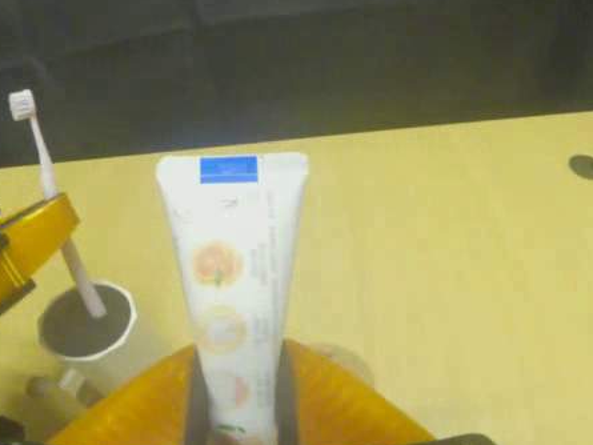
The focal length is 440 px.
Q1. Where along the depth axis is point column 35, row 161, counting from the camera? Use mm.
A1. 716mm

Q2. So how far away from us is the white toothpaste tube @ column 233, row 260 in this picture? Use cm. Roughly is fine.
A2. 11cm

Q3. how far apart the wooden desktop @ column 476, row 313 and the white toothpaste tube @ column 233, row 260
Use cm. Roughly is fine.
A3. 31cm

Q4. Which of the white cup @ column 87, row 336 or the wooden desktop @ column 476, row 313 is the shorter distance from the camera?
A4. The white cup

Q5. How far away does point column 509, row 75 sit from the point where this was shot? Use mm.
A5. 573mm

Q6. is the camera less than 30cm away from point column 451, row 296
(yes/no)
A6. No

